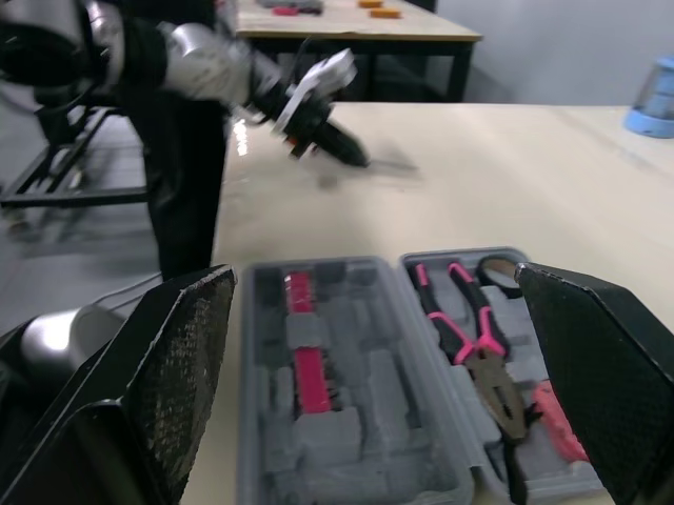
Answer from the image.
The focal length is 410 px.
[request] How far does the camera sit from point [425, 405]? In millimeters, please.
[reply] Close to 241 millimeters.
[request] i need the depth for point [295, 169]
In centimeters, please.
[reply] 50.7 centimeters, roughly.
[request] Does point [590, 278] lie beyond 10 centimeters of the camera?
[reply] No.
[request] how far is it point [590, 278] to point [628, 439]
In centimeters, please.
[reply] Straight line: 3.0 centimeters.
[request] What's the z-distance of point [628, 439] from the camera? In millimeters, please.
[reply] It's roughly 64 millimeters from the lens.
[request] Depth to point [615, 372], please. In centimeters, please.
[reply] About 6.6 centimeters from the camera.
